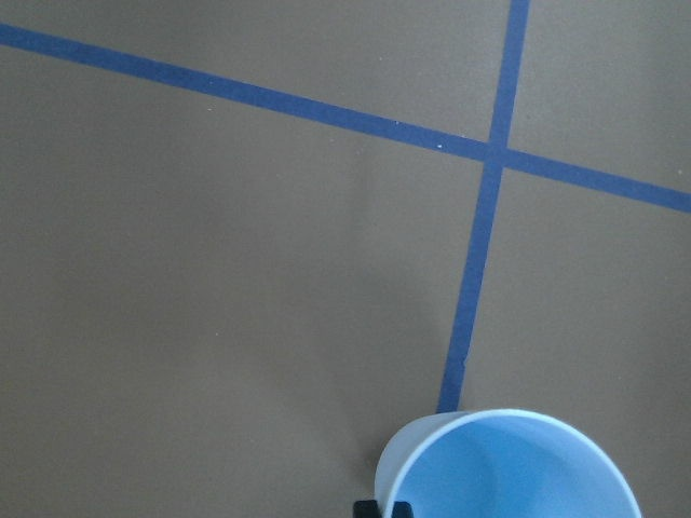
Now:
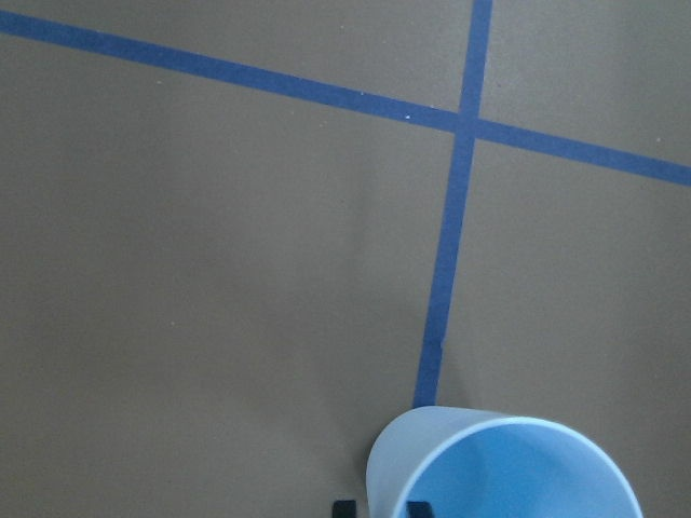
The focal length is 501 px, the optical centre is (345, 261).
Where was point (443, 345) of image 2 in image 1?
[465, 362]
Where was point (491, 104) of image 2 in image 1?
[520, 134]
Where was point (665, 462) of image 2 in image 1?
[672, 479]
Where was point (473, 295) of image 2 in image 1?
[496, 316]
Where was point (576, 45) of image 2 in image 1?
[603, 79]
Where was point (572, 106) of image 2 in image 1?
[597, 138]
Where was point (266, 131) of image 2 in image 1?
[306, 156]
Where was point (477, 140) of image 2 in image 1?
[505, 169]
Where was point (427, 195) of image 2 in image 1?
[455, 221]
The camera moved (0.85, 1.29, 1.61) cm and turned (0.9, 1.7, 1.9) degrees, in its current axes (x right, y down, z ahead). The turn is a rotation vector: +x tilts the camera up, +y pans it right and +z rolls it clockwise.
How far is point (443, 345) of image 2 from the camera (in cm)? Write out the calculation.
Match in image 1: (465, 362)
Lens distortion: small
Without the rotation = (465, 362) rotated by (-0.9, -1.7, -1.9) degrees = (453, 366)
Shift in y = 366 − 345 = 21 px
Pixels from centre = 366 − 261 = 105 px
Depth = (focal length × move down − pixels from centre × move ahead) ÷ shift = (501 × 1.29 − 105 × 1.61) ÷ 21 = (646.29 − 169.05) ÷ 21 = 477.24 ÷ 21 = 22.7 cm
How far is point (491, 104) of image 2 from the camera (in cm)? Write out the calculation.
Match in image 1: (520, 134)
Lens distortion: small
Without the rotation = (520, 134) rotated by (-0.9, -1.7, -1.9) degrees = (499, 138)
Shift in y = 138 − 104 = 34 px
Pixels from centre = 138 − 261 = -123 px
Depth = (focal length × move down − pixels from centre × move ahead) ÷ shift = (501 × 1.29 − (-123) × 1.61) ÷ 34 = (646.29 − (-198.03)) ÷ 34 = 844.32 ÷ 34 = 24.8 cm
